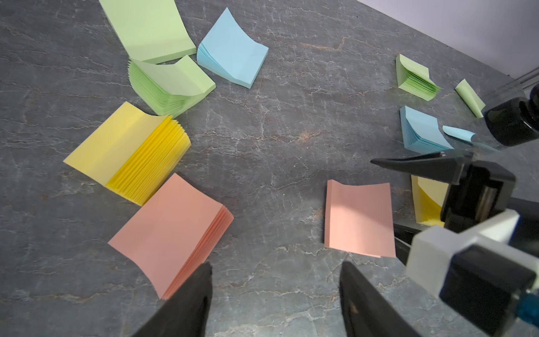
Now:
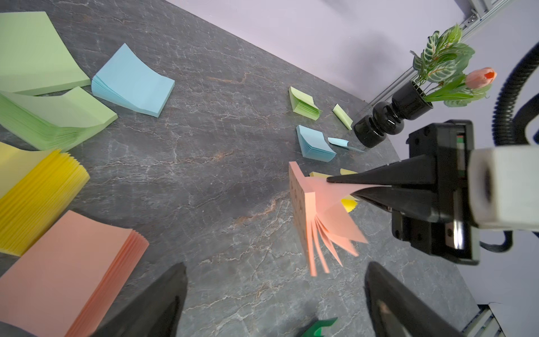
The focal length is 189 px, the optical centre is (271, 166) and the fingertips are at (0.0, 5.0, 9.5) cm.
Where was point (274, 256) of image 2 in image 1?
[355, 262]
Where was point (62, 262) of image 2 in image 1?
[168, 220]
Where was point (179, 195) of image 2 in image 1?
[262, 174]
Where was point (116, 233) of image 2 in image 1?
[210, 203]
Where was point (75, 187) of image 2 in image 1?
[180, 151]
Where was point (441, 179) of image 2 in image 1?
out of view
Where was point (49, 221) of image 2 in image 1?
[161, 180]
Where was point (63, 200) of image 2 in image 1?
[171, 163]
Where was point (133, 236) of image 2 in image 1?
[223, 210]
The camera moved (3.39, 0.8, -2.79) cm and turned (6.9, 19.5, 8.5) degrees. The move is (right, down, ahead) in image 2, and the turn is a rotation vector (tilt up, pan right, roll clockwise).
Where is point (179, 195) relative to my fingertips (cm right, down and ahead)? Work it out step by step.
Same point in image 1: (262, 174)
Lens distortion: small
Corrected for the turn = (262, 174) rotated by (-6.9, -19.5, -8.5) degrees = (197, 205)
Parallax in x = 197 - 179 = 18 px
Pixels from centre = 197 - 271 = -74 px
Depth = (focal length * move right - pixels from centre * move ahead) / parallax = (189 * 3.39 - (-74) * (-2.79)) / 18 = (640.71 - 206.46) / 18 = 434.25 / 18 = 24.1 cm
Right of the camera = (x - centre x) * depth / focal length = (179 - 271) * 24.1 / 189 = -11.7 cm
Down from the camera = (y - centre y) * depth / focal length = (195 - 166) * 24.1 / 189 = 3.7 cm
From the fingertips = (right, down, depth) - fingertips = (-11.7, 3.7, 24.1) - (0.0, 5.0, 9.5) = (-11.7, -1.3, 14.6) cm
Would the fingertips close on that exact spot? no
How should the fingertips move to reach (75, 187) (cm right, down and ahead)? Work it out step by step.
Same point in image 1: (180, 151)
Lens distortion: small, but non-square pixels can throw off triangulation
Depth by eye: about 18.3 cm
Right of the camera: about -19.1 cm
Down from the camera: about 1.9 cm
From the fingertips = (right, down, depth) - fingertips = (-19.1, 1.9, 18.3) - (0.0, 5.0, 9.5) = (-19.1, -3.1, 8.8) cm
Would the fingertips close on that exact spot? no
